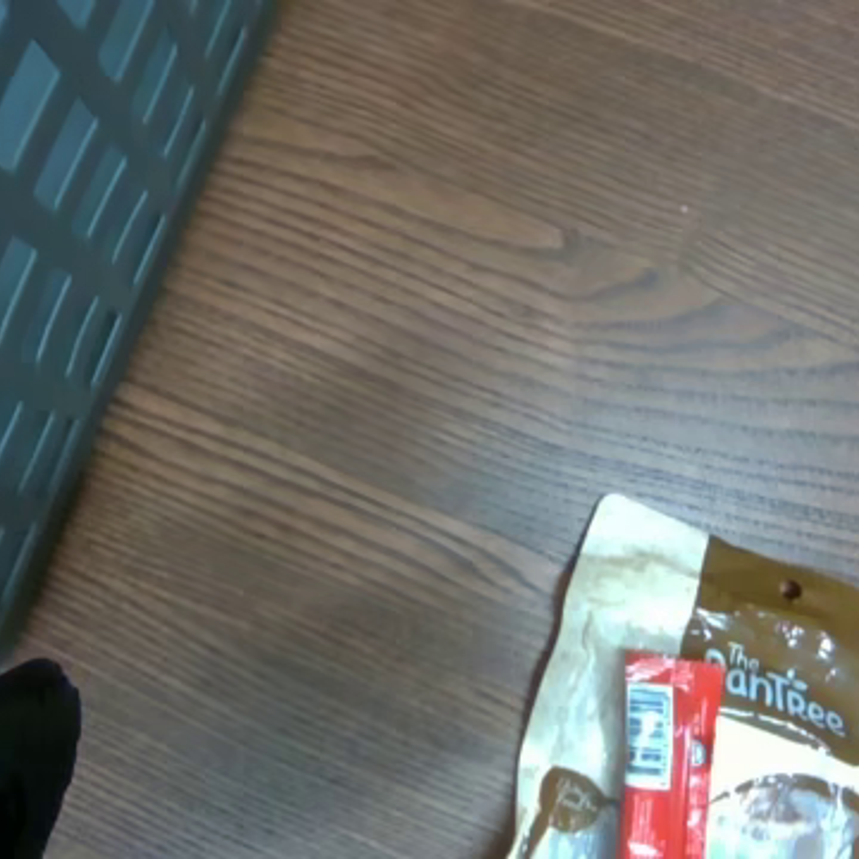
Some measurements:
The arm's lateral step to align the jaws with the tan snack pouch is 73 millimeters right.
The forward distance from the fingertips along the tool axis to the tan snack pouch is 155 millimeters.
